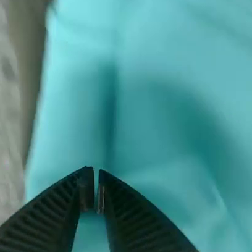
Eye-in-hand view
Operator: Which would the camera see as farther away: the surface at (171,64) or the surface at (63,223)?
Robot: surface at (171,64)
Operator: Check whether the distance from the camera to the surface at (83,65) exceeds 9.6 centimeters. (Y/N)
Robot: Y
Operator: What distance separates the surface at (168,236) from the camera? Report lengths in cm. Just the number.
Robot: 8.9
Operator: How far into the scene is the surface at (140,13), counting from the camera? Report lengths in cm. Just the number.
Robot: 12.5
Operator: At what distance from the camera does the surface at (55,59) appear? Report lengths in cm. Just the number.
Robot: 13.0
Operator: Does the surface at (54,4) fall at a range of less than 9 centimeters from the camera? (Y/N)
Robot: N
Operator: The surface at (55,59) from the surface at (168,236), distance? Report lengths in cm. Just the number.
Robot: 9.2
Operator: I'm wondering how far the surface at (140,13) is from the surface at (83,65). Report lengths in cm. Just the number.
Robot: 3.4
